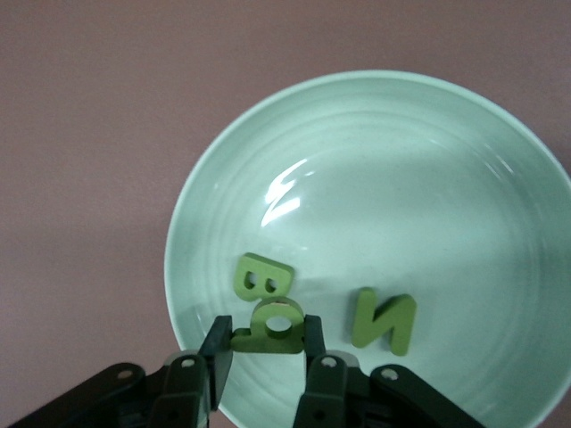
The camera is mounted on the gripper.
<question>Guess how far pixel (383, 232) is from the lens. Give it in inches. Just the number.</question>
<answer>7.1</answer>
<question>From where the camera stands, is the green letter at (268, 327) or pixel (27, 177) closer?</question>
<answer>green letter at (268, 327)</answer>
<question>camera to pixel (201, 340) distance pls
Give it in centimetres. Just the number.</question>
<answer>18.7</answer>
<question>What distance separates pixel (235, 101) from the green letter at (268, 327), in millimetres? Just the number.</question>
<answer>122</answer>
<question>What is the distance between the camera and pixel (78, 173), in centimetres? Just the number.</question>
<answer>21.3</answer>
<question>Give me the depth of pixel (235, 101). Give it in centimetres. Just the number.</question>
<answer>19.2</answer>
